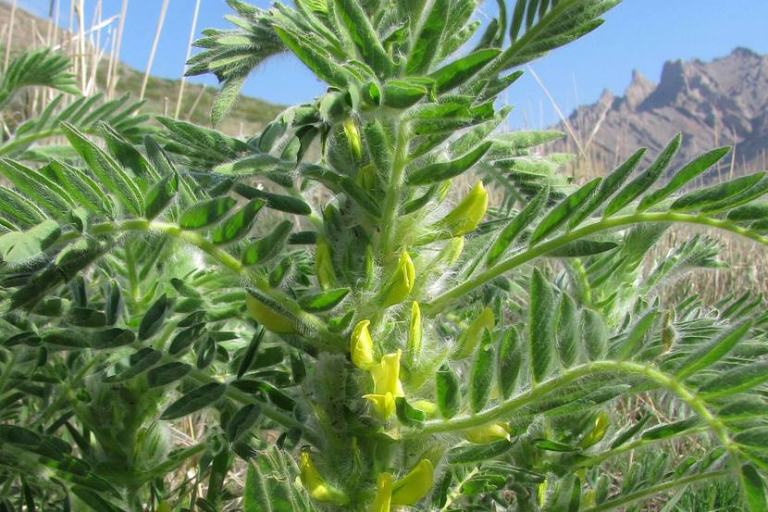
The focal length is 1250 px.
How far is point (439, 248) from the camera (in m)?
0.353
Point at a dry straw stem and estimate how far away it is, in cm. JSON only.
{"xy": [164, 9], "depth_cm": 99.8}
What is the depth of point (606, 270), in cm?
39.8
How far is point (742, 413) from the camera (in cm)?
29.5
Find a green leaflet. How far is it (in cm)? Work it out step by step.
Position in the image: (541, 327)
Edge pixels: (538, 268), (541, 380)
Apparent size = √((541 − 538)² + (380 − 268)²) = 112 px
Real size ≈ 2.9 cm
Distance from the camera = focal length × real size / apparent size = 1250 × 2.9 / 112 = 32.4 cm
